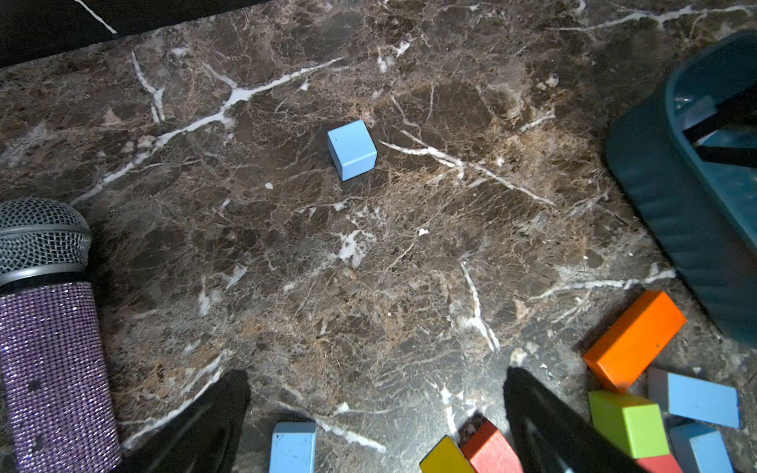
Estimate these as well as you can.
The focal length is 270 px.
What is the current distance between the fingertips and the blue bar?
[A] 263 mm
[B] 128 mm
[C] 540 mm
B
